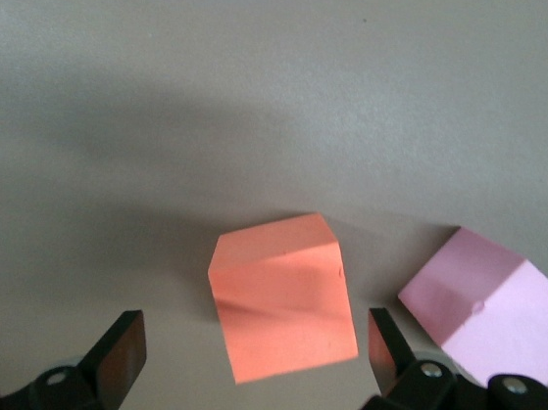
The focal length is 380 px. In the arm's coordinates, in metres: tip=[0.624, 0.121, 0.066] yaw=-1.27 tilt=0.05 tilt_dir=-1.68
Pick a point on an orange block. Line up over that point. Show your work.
Orange block: pixel (276, 277)
Where the gripper would land: (257, 304)
Offset right in the picture: about 0.009 m
Offset up in the picture: about 0.013 m
Picture right, in the arm's axes = (cos(yaw), sin(yaw)) = (cos(-1.27), sin(-1.27)) = (0.296, -0.955)
Picture up, in the arm's axes = (-sin(yaw), cos(yaw)) = (0.955, 0.296)
Move = offset right * picture right + offset up * picture up = 0.009 * (0.296, -0.955) + 0.013 * (0.955, 0.296) = (0.015, -0.005) m
Target = tip + move = (0.624, 0.121) + (0.015, -0.005) = (0.639, 0.116) m
Length of the move = sqrt(0.015^2 + (-0.005)^2) = 0.016 m
Lined up to begin with (within 0.02 m)? 0.016 < 0.02, so yes
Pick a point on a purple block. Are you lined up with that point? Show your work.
Purple block: pixel (494, 314)
Where the gripper would land: (257, 304)
Offset right in the picture: about 0.115 m
Offset up in the picture: about -0.012 m
Picture right, in the arm's axes = (cos(yaw), sin(yaw)) = (cos(-1.27), sin(-1.27)) = (0.296, -0.955)
Picture up, in the arm's axes = (-sin(yaw), cos(yaw)) = (0.955, 0.296)
Move = offset right * picture right + offset up * picture up = 0.115 * (0.296, -0.955) + (-0.012) * (0.955, 0.296) = (0.023, -0.113) m
Target = tip + move = (0.624, 0.121) + (0.023, -0.113) = (0.647, 0.008) m
Length of the move = sqrt(0.023^2 + (-0.113)^2) = 0.115 m
Lined up (within 0.02 m)? 0.115 >= 0.02, so no
